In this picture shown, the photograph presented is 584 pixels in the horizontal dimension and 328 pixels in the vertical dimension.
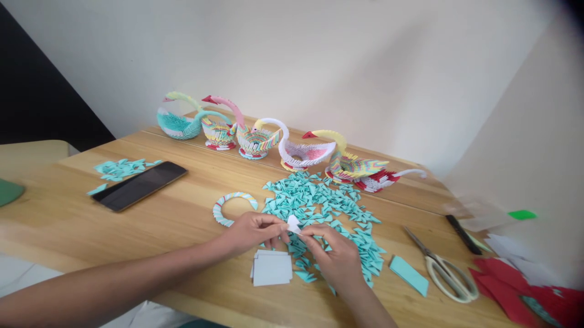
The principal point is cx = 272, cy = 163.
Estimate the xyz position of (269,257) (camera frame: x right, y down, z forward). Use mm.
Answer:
(-5, 233, 268)

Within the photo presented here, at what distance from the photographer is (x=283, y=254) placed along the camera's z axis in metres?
0.277

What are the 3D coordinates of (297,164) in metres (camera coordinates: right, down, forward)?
(0.075, 0.003, 0.430)

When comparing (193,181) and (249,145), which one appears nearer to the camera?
(193,181)

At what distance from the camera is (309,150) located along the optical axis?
479 millimetres

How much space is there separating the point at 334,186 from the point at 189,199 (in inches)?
16.33

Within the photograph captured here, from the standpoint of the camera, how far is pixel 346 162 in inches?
19.35

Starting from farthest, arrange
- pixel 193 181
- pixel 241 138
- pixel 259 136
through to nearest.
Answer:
pixel 259 136
pixel 241 138
pixel 193 181

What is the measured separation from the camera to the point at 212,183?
373 mm

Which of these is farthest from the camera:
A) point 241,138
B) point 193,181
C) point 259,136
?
point 259,136

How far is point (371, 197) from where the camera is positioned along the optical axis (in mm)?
454

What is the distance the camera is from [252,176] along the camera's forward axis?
423mm

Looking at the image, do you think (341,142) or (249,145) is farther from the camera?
(249,145)

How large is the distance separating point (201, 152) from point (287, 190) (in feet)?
1.028

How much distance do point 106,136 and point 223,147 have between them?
94.5 cm

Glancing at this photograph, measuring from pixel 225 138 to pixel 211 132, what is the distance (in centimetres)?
4.5

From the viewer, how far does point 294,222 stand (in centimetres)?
24.4

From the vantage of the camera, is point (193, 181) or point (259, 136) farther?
point (259, 136)

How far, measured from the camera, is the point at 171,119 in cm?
47.1

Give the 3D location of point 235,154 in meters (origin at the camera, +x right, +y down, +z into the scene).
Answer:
(-0.126, -0.038, 0.483)

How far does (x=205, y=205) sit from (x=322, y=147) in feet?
1.235

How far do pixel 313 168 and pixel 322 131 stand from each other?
0.206 metres

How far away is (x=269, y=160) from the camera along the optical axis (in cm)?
49.6
